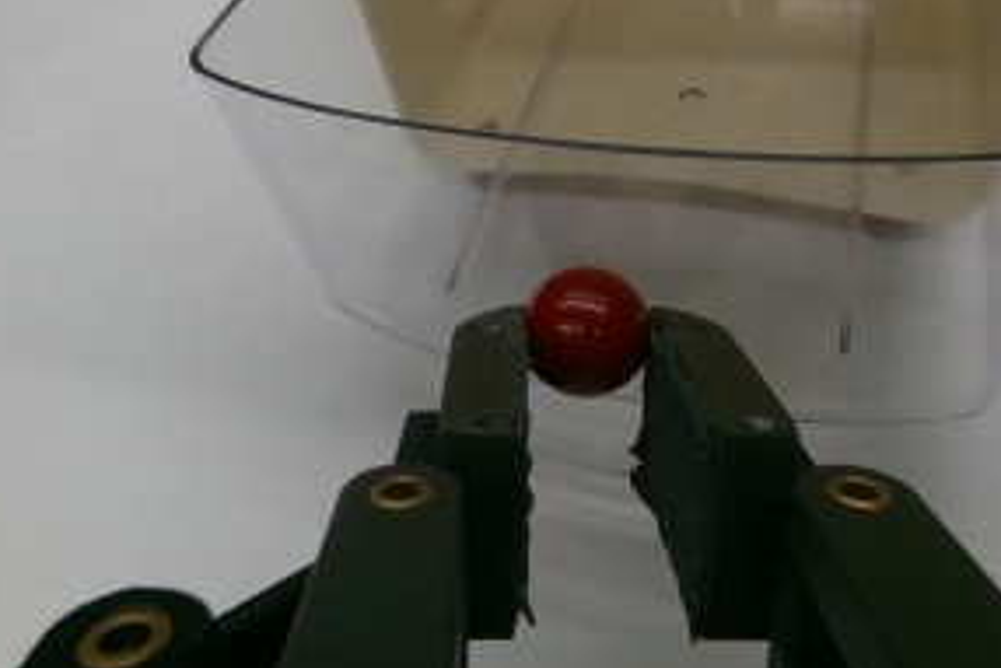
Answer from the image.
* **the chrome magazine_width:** not in this picture
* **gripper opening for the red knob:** 0.015 metres
